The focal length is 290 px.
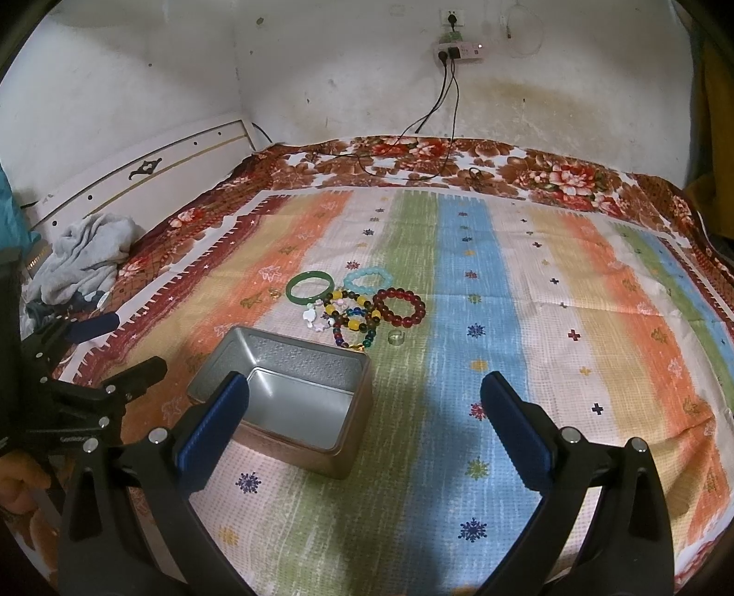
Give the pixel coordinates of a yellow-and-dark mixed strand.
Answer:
(353,316)

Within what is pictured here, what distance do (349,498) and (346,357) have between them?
0.405ft

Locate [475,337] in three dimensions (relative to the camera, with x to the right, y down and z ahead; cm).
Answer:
(13.1, 4.8, 32.4)

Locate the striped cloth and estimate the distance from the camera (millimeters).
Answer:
[506, 321], 338 millimeters

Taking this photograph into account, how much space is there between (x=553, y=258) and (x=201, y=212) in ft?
2.96

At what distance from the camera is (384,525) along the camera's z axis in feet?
0.55

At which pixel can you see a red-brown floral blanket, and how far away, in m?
(553, 173), 0.734 m

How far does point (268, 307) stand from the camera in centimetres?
39.2

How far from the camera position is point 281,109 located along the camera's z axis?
1.04 meters

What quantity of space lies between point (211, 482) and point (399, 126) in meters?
1.20

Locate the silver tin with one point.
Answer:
[293, 367]

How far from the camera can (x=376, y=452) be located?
0.23 meters

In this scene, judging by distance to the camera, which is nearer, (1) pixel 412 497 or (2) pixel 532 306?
(1) pixel 412 497

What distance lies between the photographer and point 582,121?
0.69 m

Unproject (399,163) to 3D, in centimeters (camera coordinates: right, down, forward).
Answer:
(11.0, -45.1, 87.7)

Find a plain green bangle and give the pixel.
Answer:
[309,288]

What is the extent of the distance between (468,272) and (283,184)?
678 mm

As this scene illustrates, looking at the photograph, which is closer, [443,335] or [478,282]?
[443,335]

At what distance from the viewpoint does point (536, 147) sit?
0.84 meters

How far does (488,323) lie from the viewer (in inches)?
13.39

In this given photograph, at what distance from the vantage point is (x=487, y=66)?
71.1 centimetres

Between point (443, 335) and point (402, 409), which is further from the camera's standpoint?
point (443, 335)
